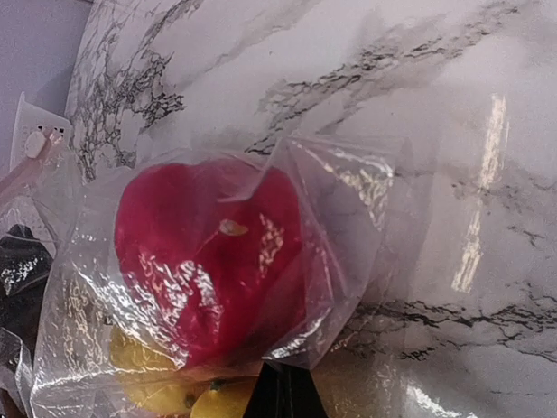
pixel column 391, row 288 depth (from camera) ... 4.1 in
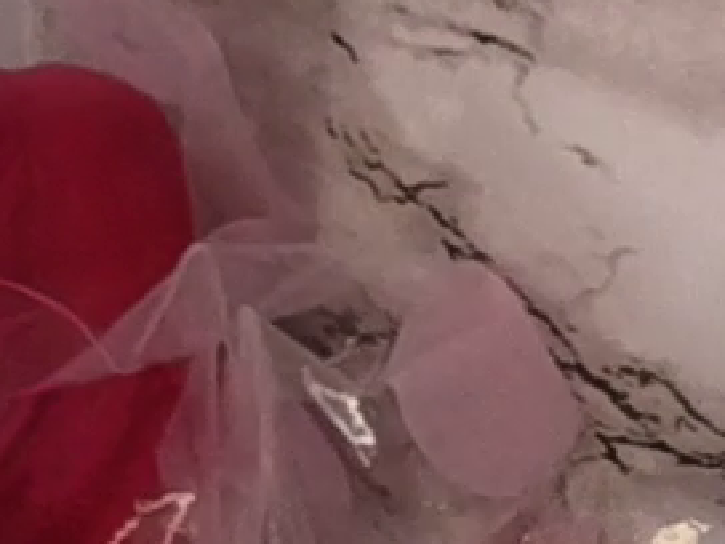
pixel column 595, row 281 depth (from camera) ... 3.7 in
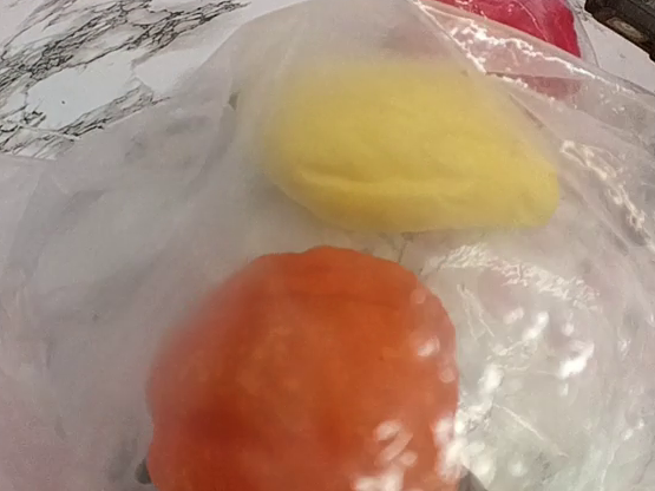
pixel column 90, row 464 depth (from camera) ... 3.9 in
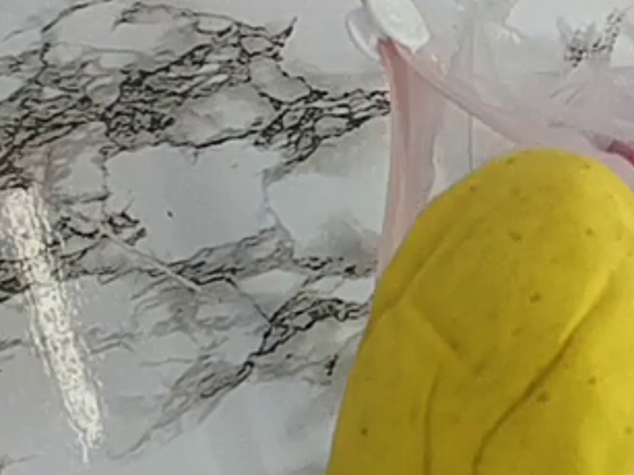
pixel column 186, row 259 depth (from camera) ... 9.1 in
